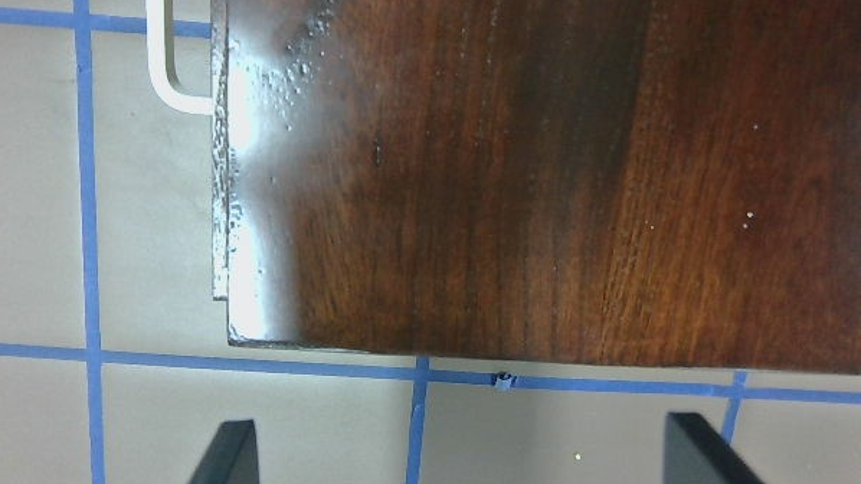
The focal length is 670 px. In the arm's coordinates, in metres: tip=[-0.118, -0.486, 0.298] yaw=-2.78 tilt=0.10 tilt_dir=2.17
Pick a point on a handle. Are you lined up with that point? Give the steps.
Handle: pixel (161, 74)
Going straight down, the gripper lands at: (432, 289)
Error right in the picture ≈ -0.109 m
Error up in the picture ≈ 0.082 m
Picture right, in the arm's axes = (cos(yaw), sin(yaw)) = (cos(-2.78), sin(-2.78)) = (-0.935, -0.354)
Picture up, in the arm's axes = (-sin(yaw), cos(yaw)) = (0.354, -0.935)
Move = error right × picture right + error up × picture up = -0.109 × (-0.935, -0.354) + 0.082 × (0.354, -0.935) = (0.131, -0.038) m
New position = tip + move = (-0.118, -0.486) + (0.131, -0.038) = (0.013, -0.524) m
Length of the move = √(0.131² + (-0.038)²) = 0.136 m
Lined up (within 0.02 m)? 0.136 ≥ 0.02, so no
